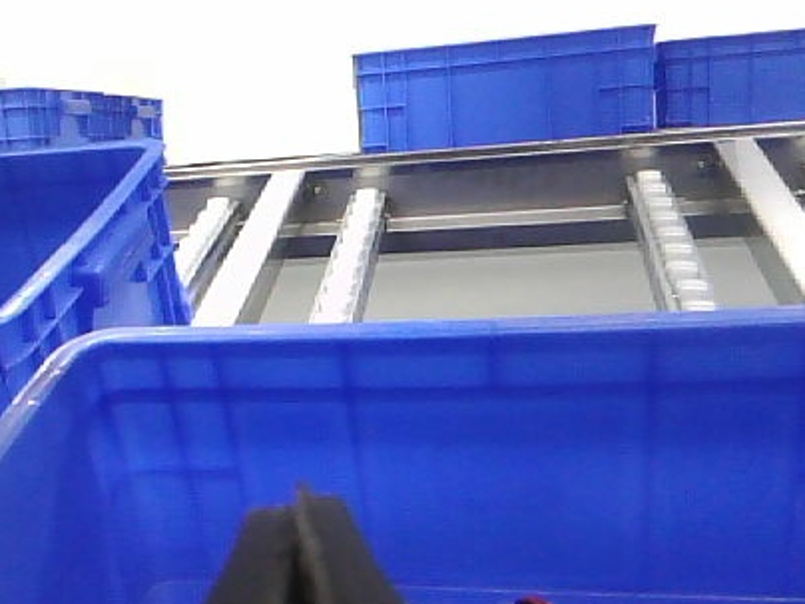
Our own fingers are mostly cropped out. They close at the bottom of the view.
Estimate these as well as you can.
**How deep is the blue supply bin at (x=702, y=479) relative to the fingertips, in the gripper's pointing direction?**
31.3 centimeters.

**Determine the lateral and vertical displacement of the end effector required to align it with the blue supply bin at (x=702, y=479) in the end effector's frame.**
19.6 centimeters right and 16.9 centimeters down.

